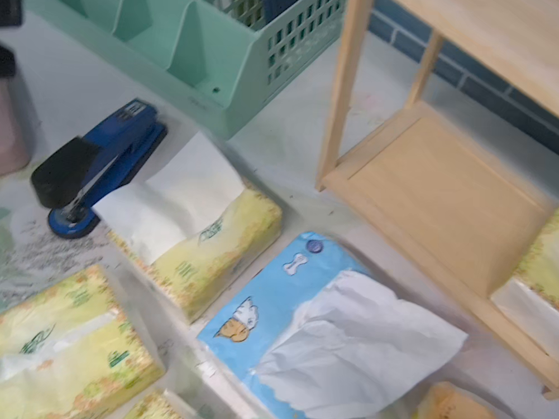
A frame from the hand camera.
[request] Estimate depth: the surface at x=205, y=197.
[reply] 35.2 cm
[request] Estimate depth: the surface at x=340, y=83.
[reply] 32.5 cm
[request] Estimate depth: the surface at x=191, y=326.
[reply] 34.5 cm
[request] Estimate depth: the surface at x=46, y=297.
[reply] 30.9 cm
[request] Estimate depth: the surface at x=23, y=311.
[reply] 30.3 cm
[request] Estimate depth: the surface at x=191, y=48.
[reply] 46.6 cm
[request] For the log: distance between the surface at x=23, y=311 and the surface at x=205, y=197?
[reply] 16.2 cm
